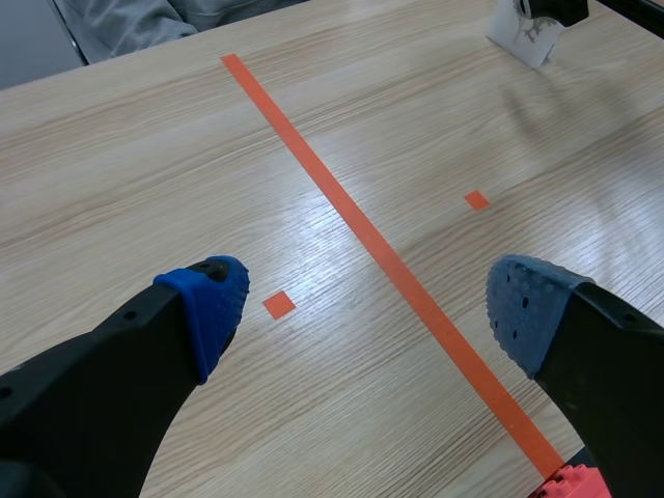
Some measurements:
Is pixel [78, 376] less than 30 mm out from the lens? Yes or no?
no
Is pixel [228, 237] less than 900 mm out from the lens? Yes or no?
yes
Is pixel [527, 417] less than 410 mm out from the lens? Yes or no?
yes
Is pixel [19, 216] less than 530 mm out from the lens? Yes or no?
yes
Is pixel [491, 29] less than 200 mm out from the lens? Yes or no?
no
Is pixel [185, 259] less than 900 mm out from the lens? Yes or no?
yes
